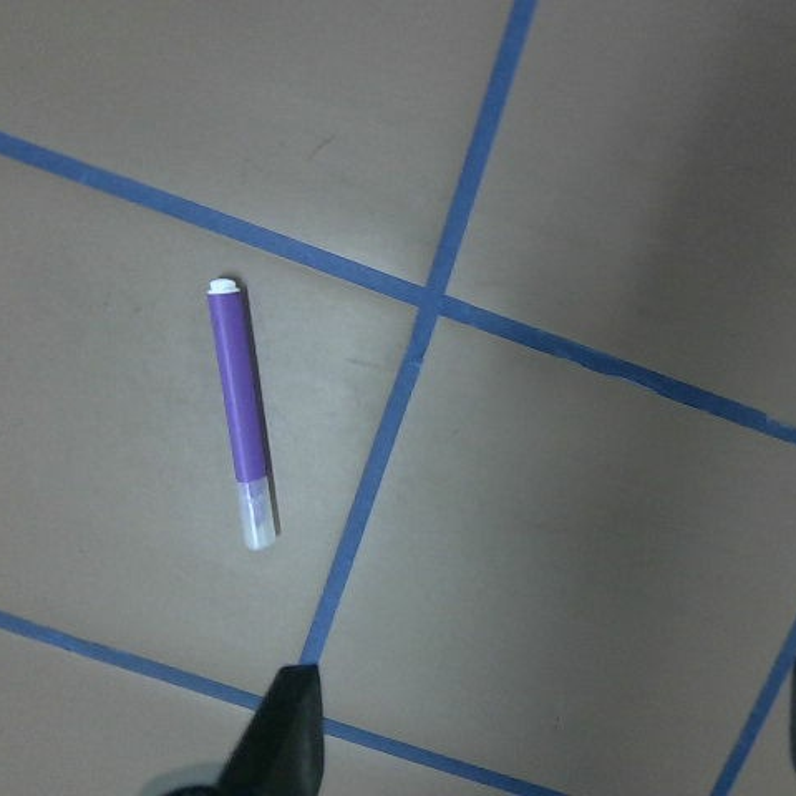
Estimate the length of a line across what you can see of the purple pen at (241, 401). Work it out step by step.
Actual span: about 13.7 cm
Endpoints: (223, 279), (264, 548)
Span in pixels = sqrt((264 - 223)^2 + (548 - 279)^2) = 272 px
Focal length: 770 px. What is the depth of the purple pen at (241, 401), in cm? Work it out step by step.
Distance from the camera = focal length * actual span / span in pixels = 770 * 13.7 / 272 = 38.8 cm
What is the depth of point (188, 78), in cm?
35.0
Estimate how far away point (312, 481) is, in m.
0.39
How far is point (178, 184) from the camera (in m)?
0.36
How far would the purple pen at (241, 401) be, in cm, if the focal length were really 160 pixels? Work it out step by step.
Distance from the camera = focal length * actual span / span in pixels = 160 * 13.7 / 272 = 8.1 cm
